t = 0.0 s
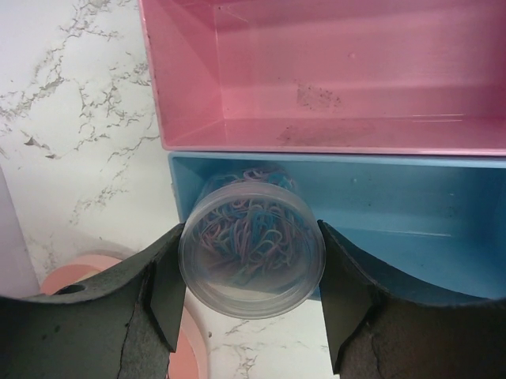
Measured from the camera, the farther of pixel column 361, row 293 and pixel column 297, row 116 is pixel column 297, row 116.
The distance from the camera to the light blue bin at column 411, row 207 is 19.0 centimetres.
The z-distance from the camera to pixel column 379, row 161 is 11.7 centimetres.
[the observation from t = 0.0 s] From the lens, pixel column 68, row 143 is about 25.7 centimetres away.
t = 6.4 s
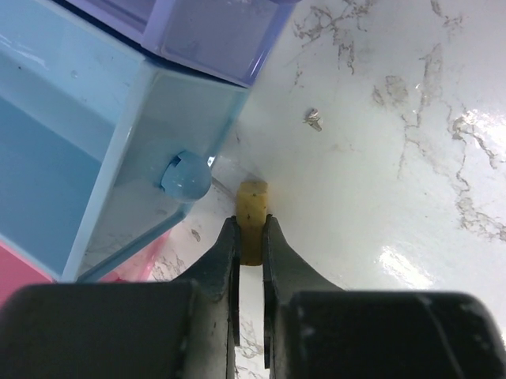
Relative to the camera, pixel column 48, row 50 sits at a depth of 15.8 centimetres.
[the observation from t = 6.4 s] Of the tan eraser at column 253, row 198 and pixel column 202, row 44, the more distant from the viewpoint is the tan eraser at column 253, row 198.
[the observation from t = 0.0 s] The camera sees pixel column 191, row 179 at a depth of 15.8 centimetres.
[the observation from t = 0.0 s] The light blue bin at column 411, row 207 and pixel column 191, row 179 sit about 13.3 centimetres from each other.
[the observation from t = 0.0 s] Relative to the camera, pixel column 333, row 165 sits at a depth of 19.4 centimetres.
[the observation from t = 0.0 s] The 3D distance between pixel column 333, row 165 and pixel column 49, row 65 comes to 22.6 centimetres.
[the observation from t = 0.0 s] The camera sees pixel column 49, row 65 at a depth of 23.5 centimetres.
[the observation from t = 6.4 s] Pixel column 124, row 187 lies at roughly 9.1 centimetres from the camera.
